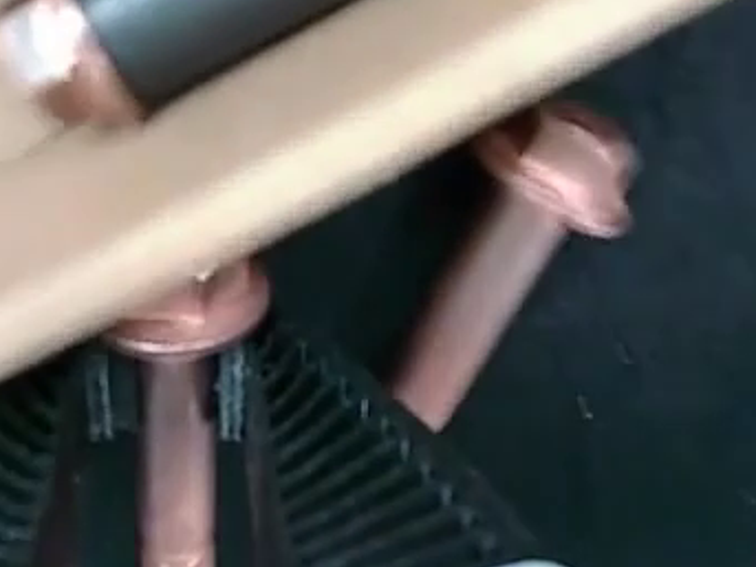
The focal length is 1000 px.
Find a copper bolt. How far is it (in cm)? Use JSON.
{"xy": [563, 164], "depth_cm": 11.8}
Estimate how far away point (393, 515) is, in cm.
8.9
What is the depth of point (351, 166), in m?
0.08
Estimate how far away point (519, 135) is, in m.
0.12
